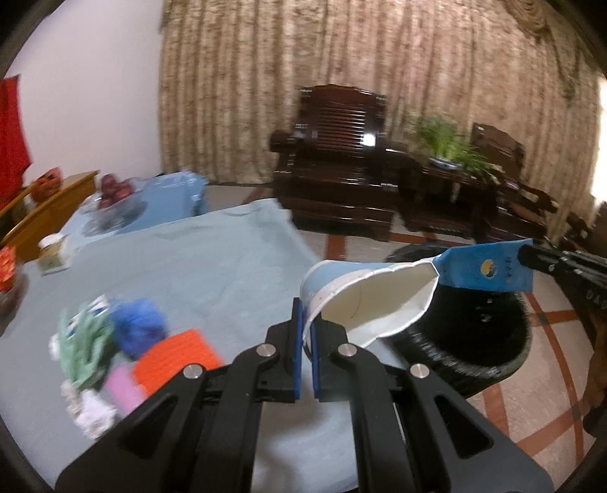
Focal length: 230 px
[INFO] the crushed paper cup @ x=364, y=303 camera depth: 132 mm
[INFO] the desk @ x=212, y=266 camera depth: 413 mm
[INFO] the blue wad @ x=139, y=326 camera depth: 221 mm
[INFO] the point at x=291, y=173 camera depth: 1362 mm
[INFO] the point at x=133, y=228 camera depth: 527 mm
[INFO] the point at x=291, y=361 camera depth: 74 mm
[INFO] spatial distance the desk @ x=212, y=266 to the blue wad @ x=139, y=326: 204 mm
